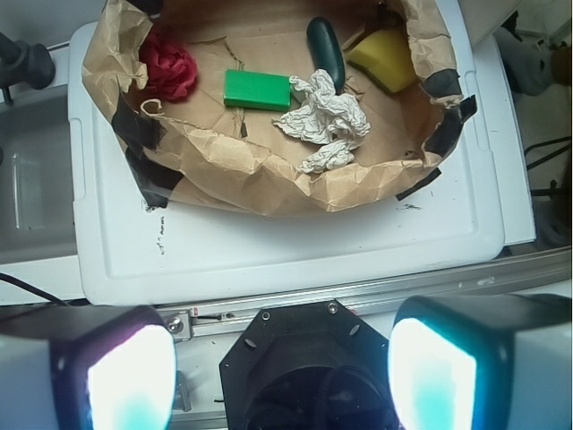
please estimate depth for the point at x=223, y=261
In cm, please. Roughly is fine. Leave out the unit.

29

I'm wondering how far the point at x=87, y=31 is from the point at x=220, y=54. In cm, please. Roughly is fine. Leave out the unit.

16

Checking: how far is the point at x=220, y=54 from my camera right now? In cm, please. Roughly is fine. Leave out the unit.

29

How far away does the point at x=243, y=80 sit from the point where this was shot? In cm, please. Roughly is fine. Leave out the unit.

27

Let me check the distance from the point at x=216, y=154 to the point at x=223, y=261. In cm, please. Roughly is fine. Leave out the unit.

13

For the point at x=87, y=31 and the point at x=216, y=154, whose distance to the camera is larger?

point at x=87, y=31

